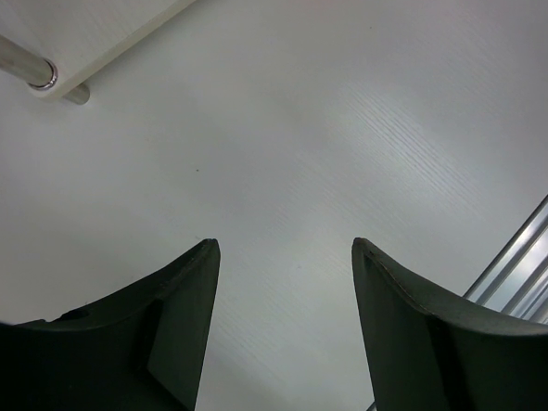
Along the camera's viewing axis, pixel <261, 91> is 40.3cm out.
The distance of pixel <78, 188> from pixel <437, 362> is about 42.4cm.
Measured from the camera, pixel <78, 188> sits behind pixel <170, 324> by 31.5cm.
The camera sees pixel <455, 120> at a depth of 40.4cm.
Measured from the camera, the farther of pixel <437, 362> and pixel <368, 397> is pixel <368, 397>.
The vector from pixel <368, 397> to pixel <170, 324> has a length of 39.4cm.
